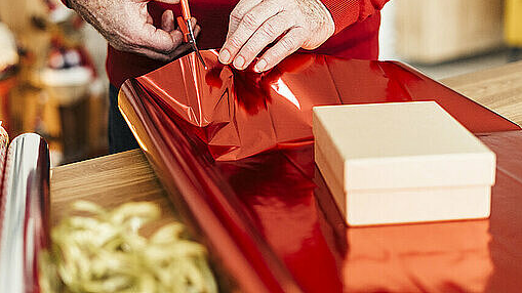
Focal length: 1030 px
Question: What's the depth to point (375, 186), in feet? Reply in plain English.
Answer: From the viewpoint of this photo, point (375, 186) is 3.7 feet away.

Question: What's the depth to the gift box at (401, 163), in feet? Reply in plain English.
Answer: From the viewpoint of this photo, the gift box at (401, 163) is 3.7 feet away.

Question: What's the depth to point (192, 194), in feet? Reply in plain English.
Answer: From the viewpoint of this photo, point (192, 194) is 3.9 feet away.

